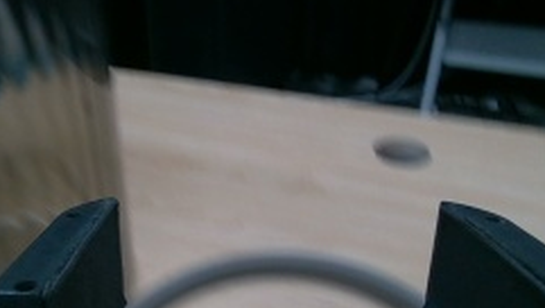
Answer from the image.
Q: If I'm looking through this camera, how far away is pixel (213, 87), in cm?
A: That's 59 cm.
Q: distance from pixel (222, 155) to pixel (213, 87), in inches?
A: Close to 7 in.
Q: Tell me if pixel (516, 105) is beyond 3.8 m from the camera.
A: No.
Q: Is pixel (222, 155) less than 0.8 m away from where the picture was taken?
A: Yes.
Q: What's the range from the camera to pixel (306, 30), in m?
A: Around 2.17 m.
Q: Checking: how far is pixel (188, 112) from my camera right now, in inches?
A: Roughly 21 in from the viewpoint.
